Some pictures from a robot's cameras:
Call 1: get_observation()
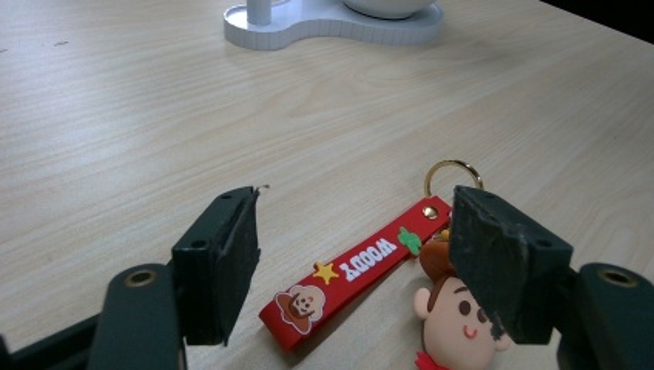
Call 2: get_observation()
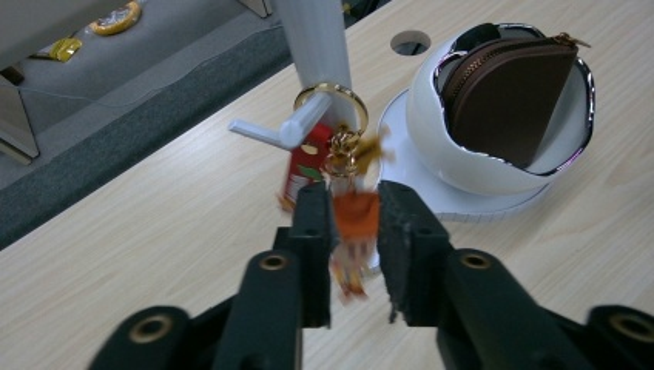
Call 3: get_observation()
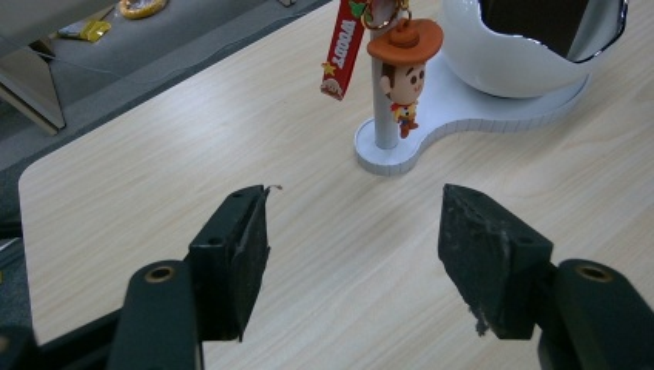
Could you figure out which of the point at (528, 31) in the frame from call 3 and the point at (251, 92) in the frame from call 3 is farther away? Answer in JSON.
{"estimate": "point at (251, 92) in the frame from call 3"}
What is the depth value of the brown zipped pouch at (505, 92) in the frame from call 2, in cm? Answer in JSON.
{"estimate_cm": 22.4}
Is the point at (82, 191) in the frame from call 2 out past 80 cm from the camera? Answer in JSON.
{"estimate": true}
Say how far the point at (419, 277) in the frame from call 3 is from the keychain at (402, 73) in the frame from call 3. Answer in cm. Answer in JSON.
{"estimate_cm": 14.3}
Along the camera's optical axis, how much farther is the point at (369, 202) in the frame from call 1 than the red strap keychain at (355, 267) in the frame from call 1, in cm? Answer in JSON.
{"estimate_cm": 3.9}
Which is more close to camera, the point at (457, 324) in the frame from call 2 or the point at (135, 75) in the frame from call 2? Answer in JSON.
{"estimate": "point at (457, 324) in the frame from call 2"}
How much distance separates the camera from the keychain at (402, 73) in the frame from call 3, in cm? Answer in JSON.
{"estimate_cm": 20.5}
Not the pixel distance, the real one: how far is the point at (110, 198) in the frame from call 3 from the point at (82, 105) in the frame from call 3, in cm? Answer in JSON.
{"estimate_cm": 162.1}
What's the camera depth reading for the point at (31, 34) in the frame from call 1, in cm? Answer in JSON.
{"estimate_cm": 24.0}
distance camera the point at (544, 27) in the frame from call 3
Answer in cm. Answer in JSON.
{"estimate_cm": 25.3}
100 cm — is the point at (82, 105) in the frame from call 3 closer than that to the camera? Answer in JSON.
{"estimate": false}
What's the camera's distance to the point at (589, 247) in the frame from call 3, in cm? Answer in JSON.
{"estimate_cm": 23.4}
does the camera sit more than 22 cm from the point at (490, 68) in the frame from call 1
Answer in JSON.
{"estimate": true}
